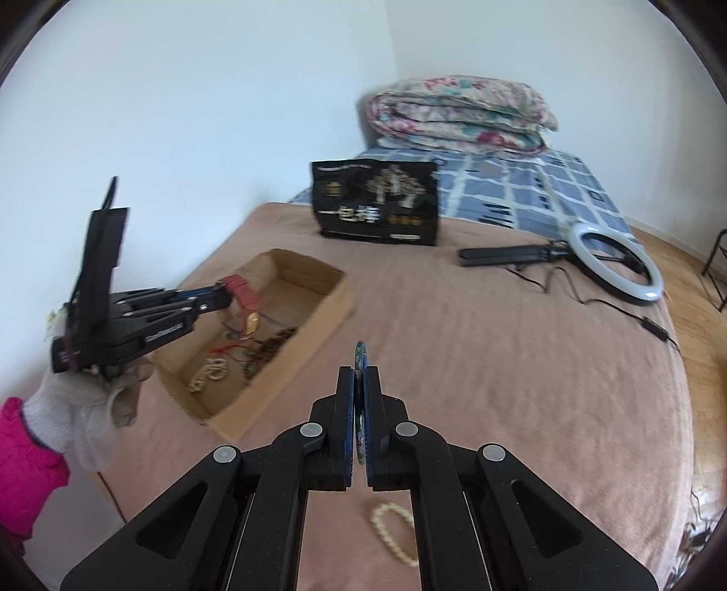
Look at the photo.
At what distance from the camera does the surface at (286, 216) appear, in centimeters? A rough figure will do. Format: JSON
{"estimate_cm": 63}
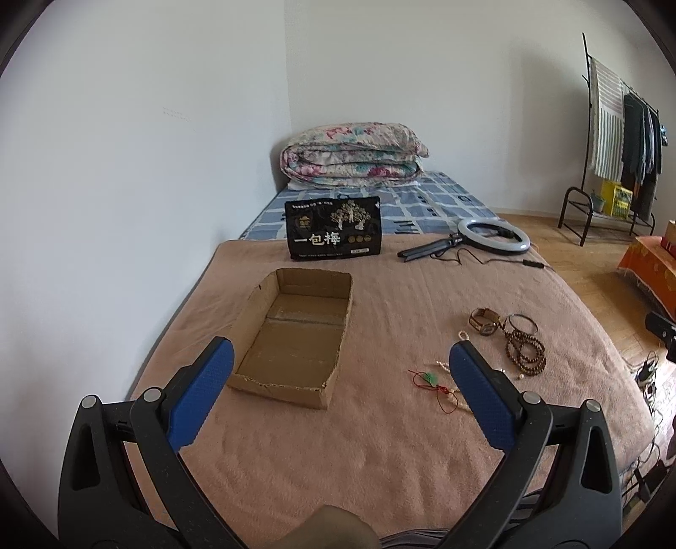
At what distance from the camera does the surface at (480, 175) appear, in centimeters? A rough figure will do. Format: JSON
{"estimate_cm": 163}
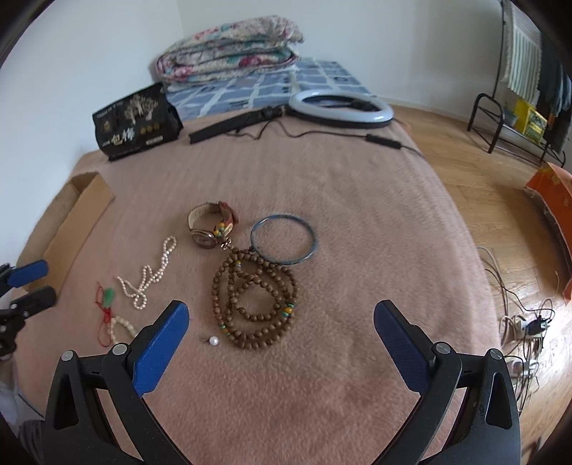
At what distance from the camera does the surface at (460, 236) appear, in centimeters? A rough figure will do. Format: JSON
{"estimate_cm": 22}
